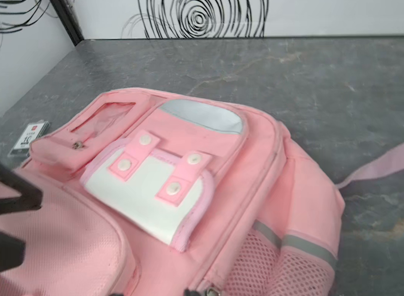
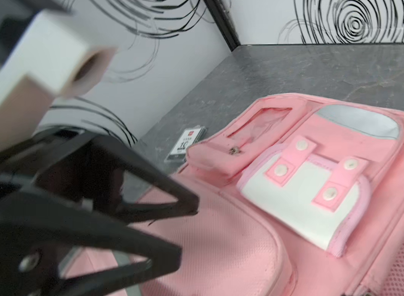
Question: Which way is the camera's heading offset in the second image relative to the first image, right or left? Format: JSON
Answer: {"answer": "left"}

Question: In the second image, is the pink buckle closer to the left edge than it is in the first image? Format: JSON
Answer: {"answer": "no"}

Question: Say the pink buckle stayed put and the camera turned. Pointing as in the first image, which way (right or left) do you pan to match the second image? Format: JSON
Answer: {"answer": "left"}

